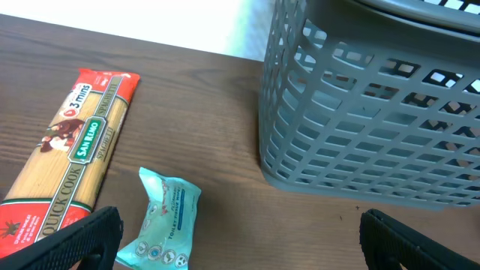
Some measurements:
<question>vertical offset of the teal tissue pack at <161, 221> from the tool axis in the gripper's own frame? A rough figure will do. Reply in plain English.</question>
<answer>The gripper's vertical error to the teal tissue pack at <161, 221>, expressed in its own frame, is 5 inches down.</answer>
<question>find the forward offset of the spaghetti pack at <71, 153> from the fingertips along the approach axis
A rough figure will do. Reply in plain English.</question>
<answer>Only counting the approach direction, the spaghetti pack at <71, 153> is forward of the fingertip plane by 7 inches.</answer>
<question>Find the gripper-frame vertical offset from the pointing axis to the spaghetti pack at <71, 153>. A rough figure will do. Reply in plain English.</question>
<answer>For the arm to point straight at the spaghetti pack at <71, 153>, its up/down shift in the gripper frame is 3 inches down.</answer>
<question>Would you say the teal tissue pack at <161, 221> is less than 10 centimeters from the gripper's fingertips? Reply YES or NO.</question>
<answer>NO</answer>
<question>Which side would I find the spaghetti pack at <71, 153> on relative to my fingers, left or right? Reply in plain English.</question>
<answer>Horizontally, the spaghetti pack at <71, 153> is offset from the gripper to the left.</answer>
